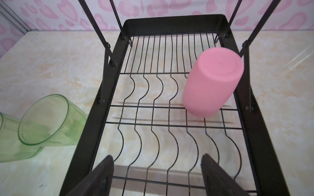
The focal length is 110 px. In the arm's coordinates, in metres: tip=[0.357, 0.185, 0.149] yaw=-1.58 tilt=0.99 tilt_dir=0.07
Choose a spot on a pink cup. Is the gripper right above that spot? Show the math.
Pink cup: at (212, 81)
Spot straight below the gripper: (163, 163)
Gap right in the picture ≈ 0.074 m
Gap up in the picture ≈ 0.085 m
Picture right, in the arm's axes = (cos(yaw), sin(yaw)) = (cos(-1.58), sin(-1.58)) = (-0.009, -1.000)
Picture up, in the arm's axes = (-sin(yaw), cos(yaw)) = (1.000, -0.009)
Move = gap right · picture right + gap up · picture up = 0.074 · (-0.009, -1.000) + 0.085 · (1.000, -0.009) = (0.084, -0.075) m
Target = tip + move = (0.357, 0.185) + (0.084, -0.075) = (0.441, 0.110) m
Distance to move = √(0.084² + (-0.075)²) = 0.113 m
Lined up (within 0.02 m)? 0.113 ≥ 0.02, so no
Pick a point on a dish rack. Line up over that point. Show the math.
Dish rack: at (95, 122)
Spot straight below the gripper: (163, 163)
Gap right in the picture ≈ -0.125 m
Gap up in the picture ≈ 0.065 m
Picture right, in the arm's axes = (cos(yaw), sin(yaw)) = (cos(-1.58), sin(-1.58)) = (-0.009, -1.000)
Picture up, in the arm's axes = (-sin(yaw), cos(yaw)) = (1.000, -0.009)
Move = gap right · picture right + gap up · picture up = -0.125 · (-0.009, -1.000) + 0.065 · (1.000, -0.009) = (0.066, 0.124) m
Target = tip + move = (0.357, 0.185) + (0.066, 0.124) = (0.423, 0.309) m
Distance to move = √(0.066² + 0.124²) = 0.140 m
Lined up before moving (within 0.02 m)? 0.140 ≥ 0.02, so no
